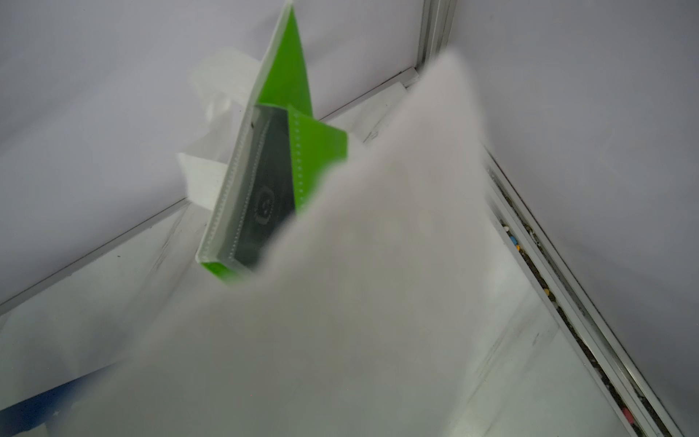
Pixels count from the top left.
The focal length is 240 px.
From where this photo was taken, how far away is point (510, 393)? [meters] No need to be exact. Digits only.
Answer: 0.30
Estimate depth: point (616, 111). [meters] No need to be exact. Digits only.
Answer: 0.21
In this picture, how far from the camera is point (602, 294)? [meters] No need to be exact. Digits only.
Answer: 0.31
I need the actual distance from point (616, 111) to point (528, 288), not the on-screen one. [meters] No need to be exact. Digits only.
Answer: 0.20
